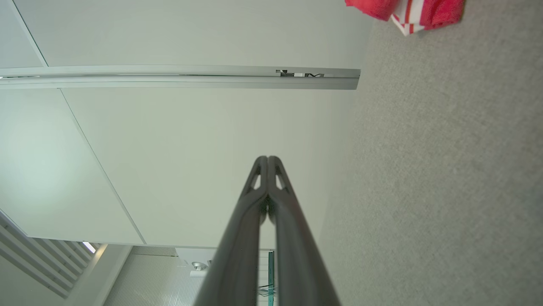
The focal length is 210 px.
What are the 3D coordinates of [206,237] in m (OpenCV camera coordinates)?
(-0.370, 0.512, 1.213)

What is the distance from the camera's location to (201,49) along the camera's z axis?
631mm

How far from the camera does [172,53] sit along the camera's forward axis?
640mm

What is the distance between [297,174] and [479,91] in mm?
789

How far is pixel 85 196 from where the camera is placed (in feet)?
3.355

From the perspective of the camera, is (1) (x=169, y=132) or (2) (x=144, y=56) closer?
(2) (x=144, y=56)

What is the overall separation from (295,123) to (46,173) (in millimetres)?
1178

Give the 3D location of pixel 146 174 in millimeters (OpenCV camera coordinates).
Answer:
(-557, 108, 934)

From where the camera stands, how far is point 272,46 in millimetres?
619

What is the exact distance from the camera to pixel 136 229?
3.862 ft

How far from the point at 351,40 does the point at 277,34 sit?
219mm

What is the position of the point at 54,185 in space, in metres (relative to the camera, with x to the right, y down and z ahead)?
(-1.064, 0.175, 0.982)

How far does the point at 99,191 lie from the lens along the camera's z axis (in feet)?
3.293

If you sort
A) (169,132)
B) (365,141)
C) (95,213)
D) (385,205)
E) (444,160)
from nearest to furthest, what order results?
(444,160) < (385,205) < (365,141) < (169,132) < (95,213)

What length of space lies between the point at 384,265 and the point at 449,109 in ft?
0.647

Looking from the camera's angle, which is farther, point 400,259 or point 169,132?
point 169,132

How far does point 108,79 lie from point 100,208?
2.495 ft

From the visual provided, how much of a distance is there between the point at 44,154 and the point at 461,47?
1.352 metres

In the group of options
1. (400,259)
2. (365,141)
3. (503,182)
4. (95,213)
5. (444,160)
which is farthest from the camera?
(95,213)

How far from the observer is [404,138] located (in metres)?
0.219

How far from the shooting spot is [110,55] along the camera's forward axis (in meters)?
0.646

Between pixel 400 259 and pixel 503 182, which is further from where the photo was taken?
pixel 400 259

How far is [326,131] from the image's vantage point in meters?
0.777
